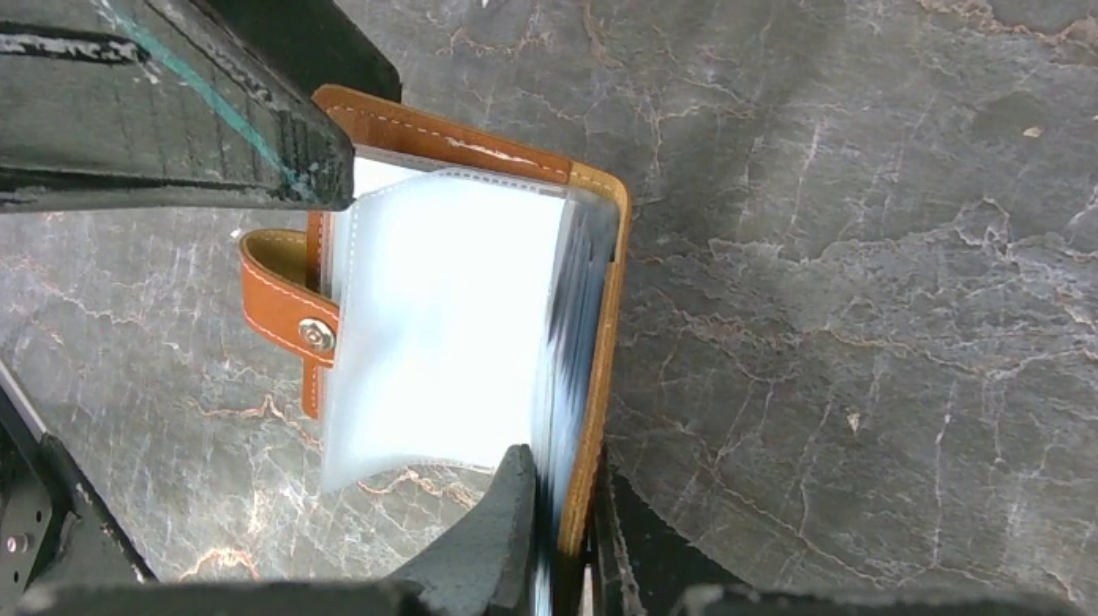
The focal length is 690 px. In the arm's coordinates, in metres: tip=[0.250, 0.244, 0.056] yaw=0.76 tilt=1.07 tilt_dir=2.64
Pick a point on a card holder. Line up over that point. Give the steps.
Card holder: pixel (291, 315)
Where the gripper would land: (656, 456)
Gap right in the image: about -0.065 m
Gap up in the image: about 0.034 m
Image right, in the arm's axes = (cos(yaw), sin(yaw)) = (cos(0.76), sin(0.76)) = (0.725, 0.689)
Image up, in the arm's axes = (-sin(yaw), cos(yaw)) = (-0.689, 0.725)
Move = gap right * image right + gap up * image up = -0.065 * (0.725, 0.689) + 0.034 * (-0.689, 0.725) = (-0.071, -0.020) m
Goal = tip + move = (0.250, 0.244) + (-0.071, -0.020) = (0.179, 0.224) m
Length of the move = sqrt((-0.071)^2 + (-0.020)^2) = 0.074 m
Lined up to begin with (within 0.02 m)? 0.074 >= 0.02, so no
